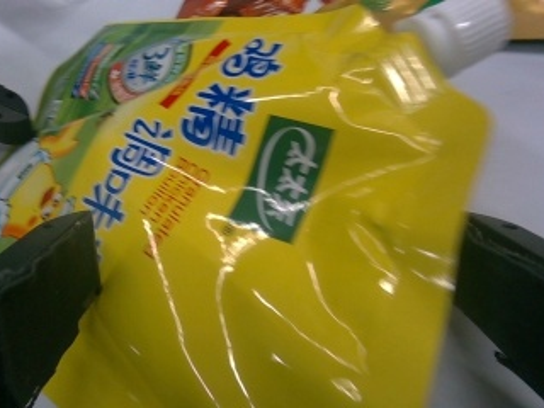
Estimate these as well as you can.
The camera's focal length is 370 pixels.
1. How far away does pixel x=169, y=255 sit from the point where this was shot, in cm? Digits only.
10.0
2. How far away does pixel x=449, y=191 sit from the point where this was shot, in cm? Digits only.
9.0
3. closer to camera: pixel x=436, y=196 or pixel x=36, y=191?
pixel x=436, y=196
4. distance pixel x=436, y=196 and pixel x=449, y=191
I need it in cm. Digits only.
0.3
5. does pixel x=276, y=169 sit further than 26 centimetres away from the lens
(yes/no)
No
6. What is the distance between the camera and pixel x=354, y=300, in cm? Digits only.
9.4
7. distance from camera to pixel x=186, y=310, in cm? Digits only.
9.7
